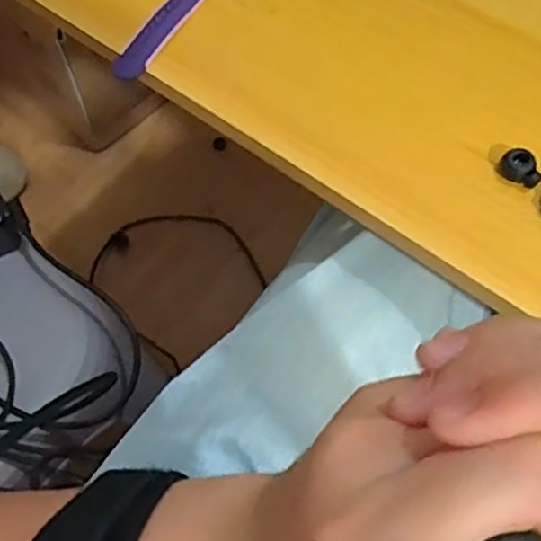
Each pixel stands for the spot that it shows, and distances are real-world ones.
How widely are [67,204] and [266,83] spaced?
0.657 meters

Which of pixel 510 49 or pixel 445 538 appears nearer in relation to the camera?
pixel 445 538

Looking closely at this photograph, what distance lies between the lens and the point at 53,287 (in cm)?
57.1

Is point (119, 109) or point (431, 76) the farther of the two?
point (119, 109)

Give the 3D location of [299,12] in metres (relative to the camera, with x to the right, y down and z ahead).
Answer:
(0.019, -0.165, 0.428)

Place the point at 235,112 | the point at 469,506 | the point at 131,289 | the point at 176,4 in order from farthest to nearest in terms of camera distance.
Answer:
the point at 131,289 > the point at 176,4 > the point at 235,112 > the point at 469,506

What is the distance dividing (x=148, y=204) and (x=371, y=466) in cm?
84.8

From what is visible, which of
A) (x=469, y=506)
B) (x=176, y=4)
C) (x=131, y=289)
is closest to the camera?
(x=469, y=506)

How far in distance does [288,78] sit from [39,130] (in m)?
0.680

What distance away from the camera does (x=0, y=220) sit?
0.542m

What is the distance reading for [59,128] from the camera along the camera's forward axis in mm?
968

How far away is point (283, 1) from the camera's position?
1.418ft

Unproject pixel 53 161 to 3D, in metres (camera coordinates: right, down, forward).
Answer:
(-0.321, -0.161, 0.990)

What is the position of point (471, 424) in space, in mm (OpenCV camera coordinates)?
(37, 28, 128)

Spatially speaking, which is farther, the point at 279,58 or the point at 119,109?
the point at 119,109

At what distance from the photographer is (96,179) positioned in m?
0.987

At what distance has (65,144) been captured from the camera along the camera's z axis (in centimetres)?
98.5

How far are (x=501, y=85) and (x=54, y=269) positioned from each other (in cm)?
37.8

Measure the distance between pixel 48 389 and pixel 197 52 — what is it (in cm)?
28.9

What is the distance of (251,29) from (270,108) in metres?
0.064

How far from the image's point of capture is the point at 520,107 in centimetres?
38.8

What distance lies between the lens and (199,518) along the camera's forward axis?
20.3 centimetres

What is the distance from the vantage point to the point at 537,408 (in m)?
0.123
